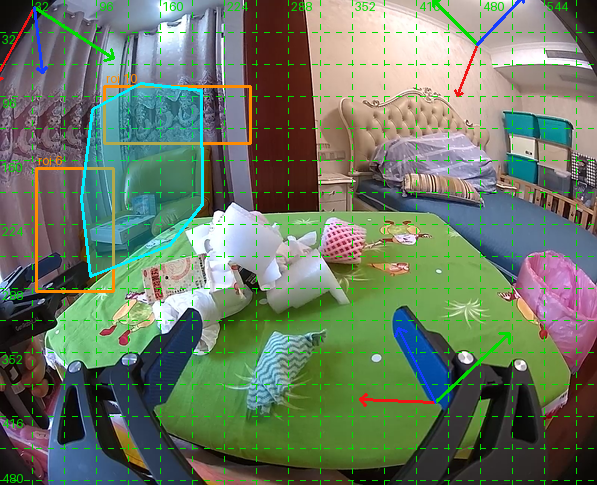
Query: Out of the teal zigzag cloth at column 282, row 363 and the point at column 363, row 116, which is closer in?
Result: the teal zigzag cloth at column 282, row 363
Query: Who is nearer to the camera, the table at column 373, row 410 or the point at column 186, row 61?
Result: the table at column 373, row 410
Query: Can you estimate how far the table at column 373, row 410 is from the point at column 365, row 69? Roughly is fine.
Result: 8 ft
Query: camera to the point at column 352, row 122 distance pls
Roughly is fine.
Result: 6 ft
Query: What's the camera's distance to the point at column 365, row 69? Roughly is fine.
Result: 6 ft
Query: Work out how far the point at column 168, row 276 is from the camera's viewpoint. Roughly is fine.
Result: 1 ft
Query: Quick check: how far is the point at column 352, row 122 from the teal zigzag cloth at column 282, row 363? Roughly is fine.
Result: 7 ft
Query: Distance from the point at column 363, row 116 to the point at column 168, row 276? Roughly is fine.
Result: 7 ft
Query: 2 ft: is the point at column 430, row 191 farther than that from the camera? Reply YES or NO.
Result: YES
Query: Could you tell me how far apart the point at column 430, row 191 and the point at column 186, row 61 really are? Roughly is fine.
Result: 7 ft
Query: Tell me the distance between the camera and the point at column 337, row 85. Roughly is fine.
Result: 6 ft
